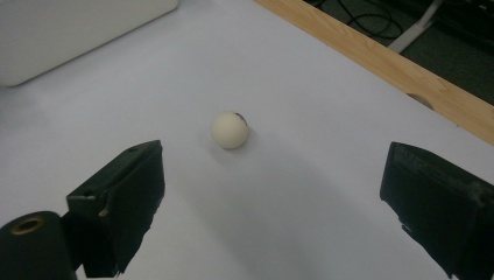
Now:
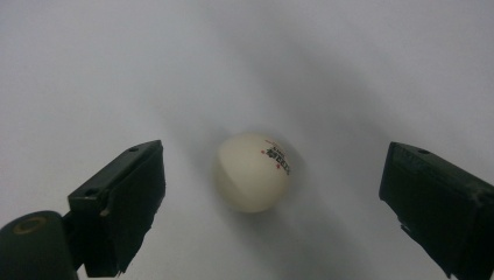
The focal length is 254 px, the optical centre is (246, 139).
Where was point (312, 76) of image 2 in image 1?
[256, 97]
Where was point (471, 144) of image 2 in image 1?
[338, 121]
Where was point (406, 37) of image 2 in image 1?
[299, 80]
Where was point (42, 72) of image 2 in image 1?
[115, 103]
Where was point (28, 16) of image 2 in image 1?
[108, 79]
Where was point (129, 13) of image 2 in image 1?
[161, 76]
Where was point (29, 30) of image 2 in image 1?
[108, 85]
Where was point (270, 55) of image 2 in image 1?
[234, 90]
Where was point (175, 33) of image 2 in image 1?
[185, 83]
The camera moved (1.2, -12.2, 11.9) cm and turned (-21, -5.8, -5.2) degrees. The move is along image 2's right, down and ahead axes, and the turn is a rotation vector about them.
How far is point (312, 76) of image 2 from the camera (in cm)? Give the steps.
In image 1: (256, 97)
Lens distortion: small
Corrected for the turn = (256, 97) rotated by (21, 5.8, 5.2) degrees = (295, -8)
Parallax in y = -8 - 76 = -84 px
Pixels from centre = -8 - 139 = -147 px
Depth = (focal length * move down - pixels from centre * move ahead) / parallax = (254 * (-12.2) - (-147) * 11.9) / (-84) = (-3098.8 - (-1749.3)) / (-84) = -1349.5 / (-84) = 16.1 cm
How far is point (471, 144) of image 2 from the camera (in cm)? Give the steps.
In image 1: (338, 121)
Lens distortion: small
Corrected for the turn = (338, 121) rotated by (21, 5.8, 5.2) degrees = (385, 28)
Parallax in y = 28 - 144 = -116 px
Pixels from centre = 28 - 139 = -111 px
Depth = (focal length * move down - pixels from centre * move ahead) / parallax = (254 * (-12.2) - (-111) * 11.9) / (-116) = (-3098.8 - (-1320.9)) / (-116) = -1777.9 / (-116) = 15.3 cm
